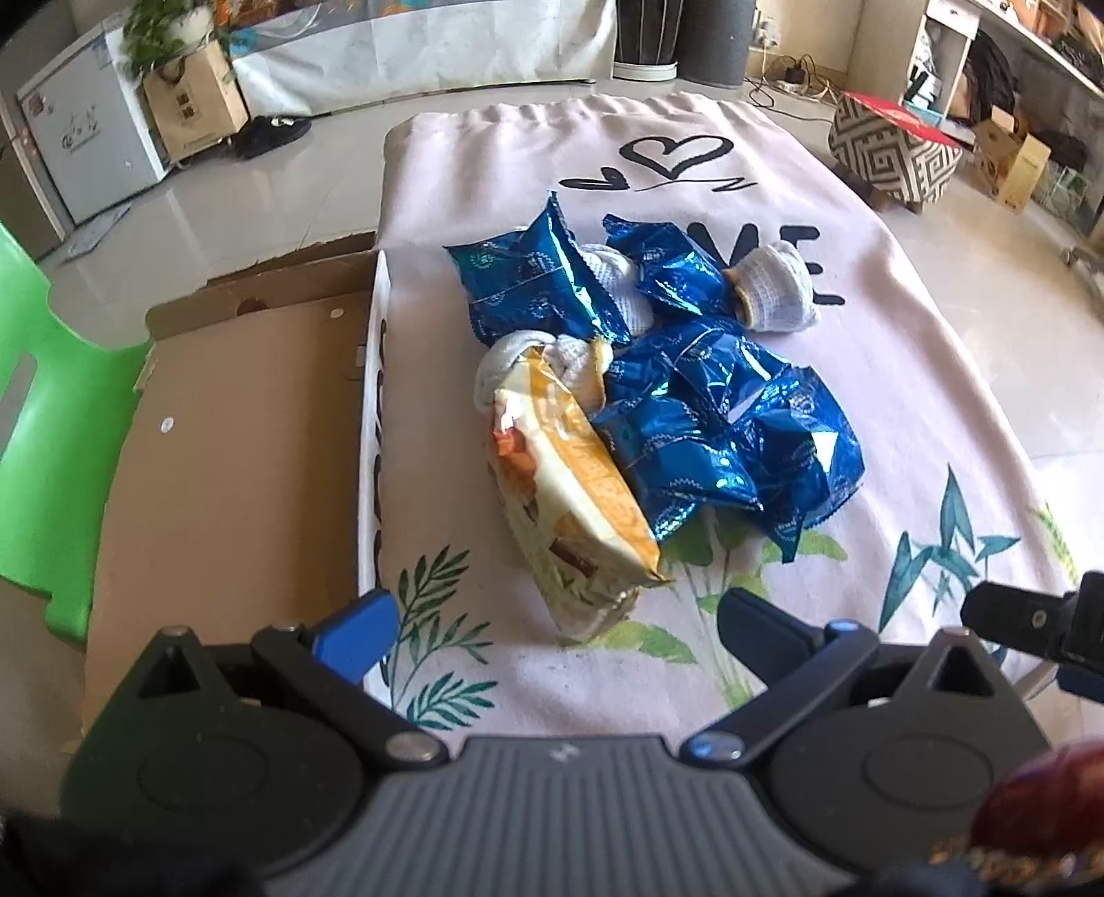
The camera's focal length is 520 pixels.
What horizontal direction, left or right, takes the pale printed cloth @ 481,658 to the cardboard box @ 232,506 in this picture?
Answer: left
If you start at the yellow snack packet @ 577,521 and move toward the pale printed cloth @ 481,658 in the picture, do you go down or up?
Answer: down
in the picture, is the cardboard box @ 232,506 down or up relative to the pale printed cloth @ 481,658?
Answer: up
Is the yellow snack packet @ 577,521 narrow enough to fit between the fingers when they open to 0.1 m? (yes/no)
Answer: yes
